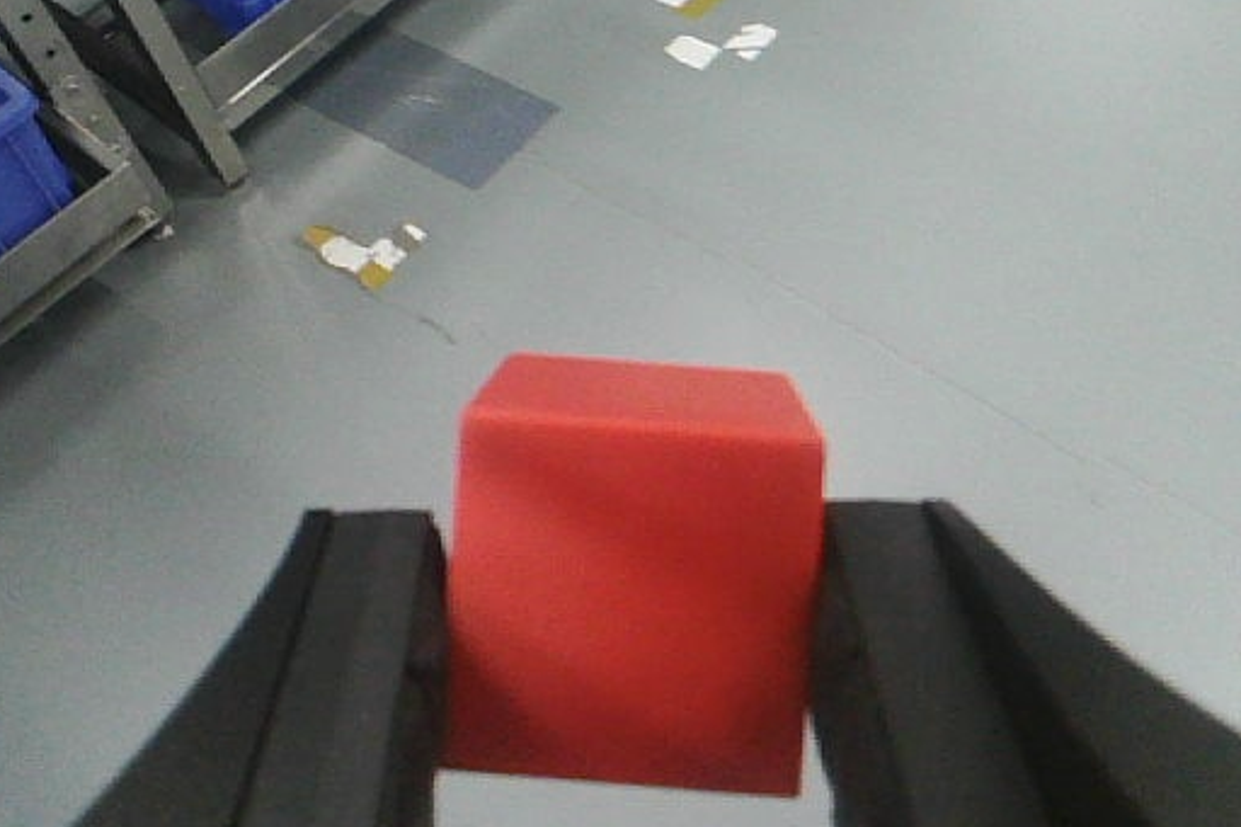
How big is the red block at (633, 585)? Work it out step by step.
Actual size ≈ 3.9 cm
Edge pixels: (618, 785), (650, 364)
Size in the image = √((650 − 618)² + (785 − 364)²) = 422 px
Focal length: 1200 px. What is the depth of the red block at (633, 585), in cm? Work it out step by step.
Depth = focal length × actual size / size in the image = 1200 × 3.9 / 422 = 11.1 cm
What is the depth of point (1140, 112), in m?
1.539
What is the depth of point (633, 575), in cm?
10.3
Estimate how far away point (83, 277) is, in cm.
153.6
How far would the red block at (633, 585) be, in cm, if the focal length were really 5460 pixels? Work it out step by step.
Depth = focal length × actual size / size in the image = 5460 × 3.9 / 422 = 50.5 cm
